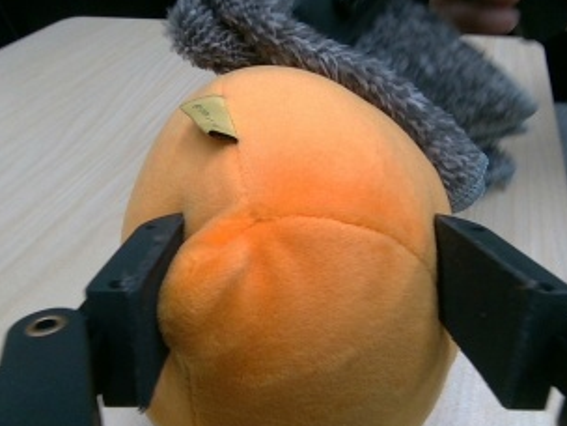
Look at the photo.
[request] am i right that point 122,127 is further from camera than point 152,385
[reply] yes
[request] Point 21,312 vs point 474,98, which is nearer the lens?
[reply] The nearer one is point 474,98.
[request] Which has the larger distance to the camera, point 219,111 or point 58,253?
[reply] I think point 58,253.
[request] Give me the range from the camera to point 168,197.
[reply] Maybe 3.7 inches.
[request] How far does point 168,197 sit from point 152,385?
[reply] Looks like 1.6 inches.
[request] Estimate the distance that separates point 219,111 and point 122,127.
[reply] Best guess: 10.5 inches.
